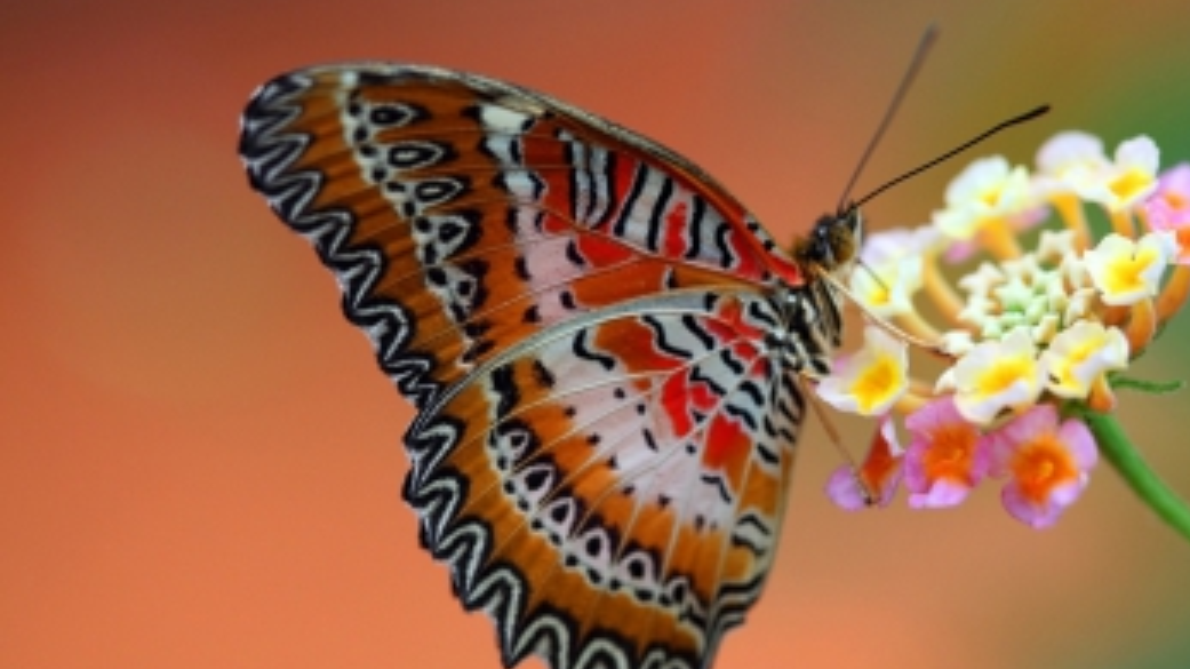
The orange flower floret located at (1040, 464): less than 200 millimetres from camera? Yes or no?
yes
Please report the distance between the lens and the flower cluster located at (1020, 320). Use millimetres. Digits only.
136
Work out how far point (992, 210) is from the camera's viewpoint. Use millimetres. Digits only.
144
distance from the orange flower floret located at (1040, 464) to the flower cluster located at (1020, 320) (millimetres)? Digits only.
12
